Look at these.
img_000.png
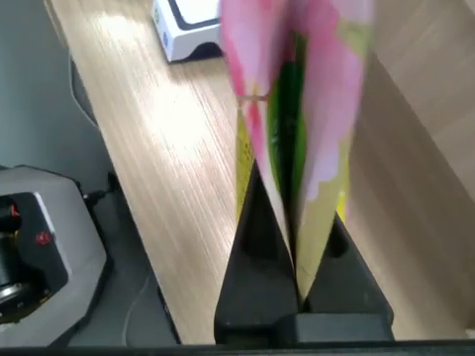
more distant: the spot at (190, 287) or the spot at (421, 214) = spot at (421, 214)
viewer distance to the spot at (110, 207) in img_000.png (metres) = 1.065
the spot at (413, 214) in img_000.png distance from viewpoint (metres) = 0.466
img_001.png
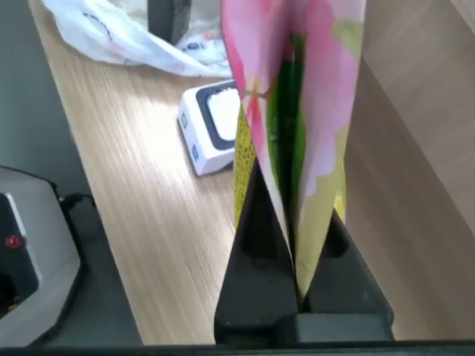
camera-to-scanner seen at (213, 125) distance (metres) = 0.358
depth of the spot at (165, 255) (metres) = 0.347
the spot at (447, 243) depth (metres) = 0.457
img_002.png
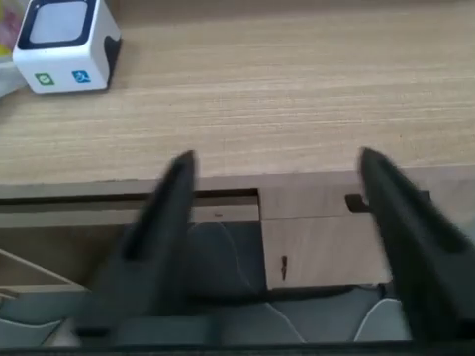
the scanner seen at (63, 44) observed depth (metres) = 0.352
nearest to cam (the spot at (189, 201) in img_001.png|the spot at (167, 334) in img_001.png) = spot at (167, 334) in img_001.png
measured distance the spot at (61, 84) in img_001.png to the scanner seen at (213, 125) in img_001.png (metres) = 0.196
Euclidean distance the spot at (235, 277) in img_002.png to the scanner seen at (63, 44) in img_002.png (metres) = 0.750
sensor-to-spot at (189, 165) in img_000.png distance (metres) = 0.414
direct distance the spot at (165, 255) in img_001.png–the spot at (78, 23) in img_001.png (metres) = 0.281
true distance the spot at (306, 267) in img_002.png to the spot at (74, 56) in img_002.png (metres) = 0.498
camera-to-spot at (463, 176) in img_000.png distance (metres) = 0.459
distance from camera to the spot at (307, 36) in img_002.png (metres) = 0.415
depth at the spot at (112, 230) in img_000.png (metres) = 1.036
